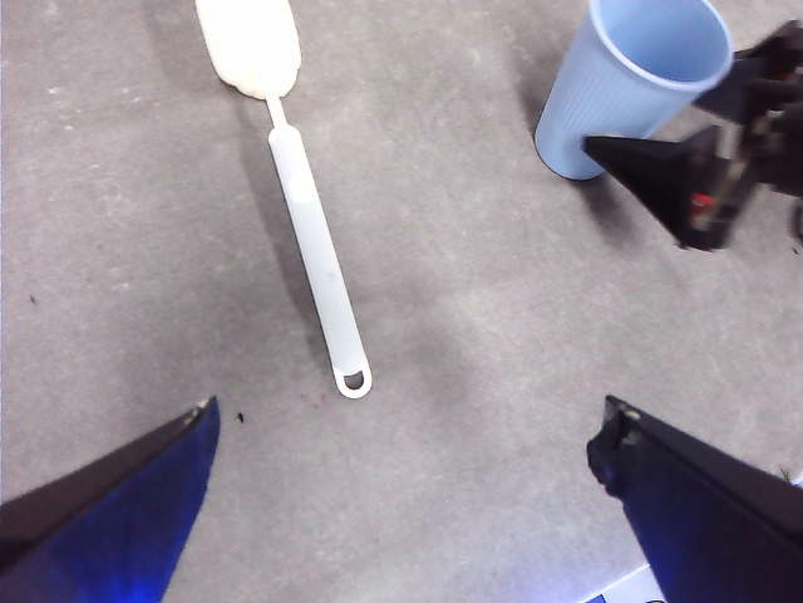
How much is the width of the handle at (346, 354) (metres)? About 0.017 metres
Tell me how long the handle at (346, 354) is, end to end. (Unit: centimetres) About 16.9 centimetres
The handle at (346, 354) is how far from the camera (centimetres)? About 30.6 centimetres
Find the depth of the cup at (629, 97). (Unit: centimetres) About 31.1 centimetres
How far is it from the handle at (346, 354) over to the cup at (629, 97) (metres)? About 0.207 metres
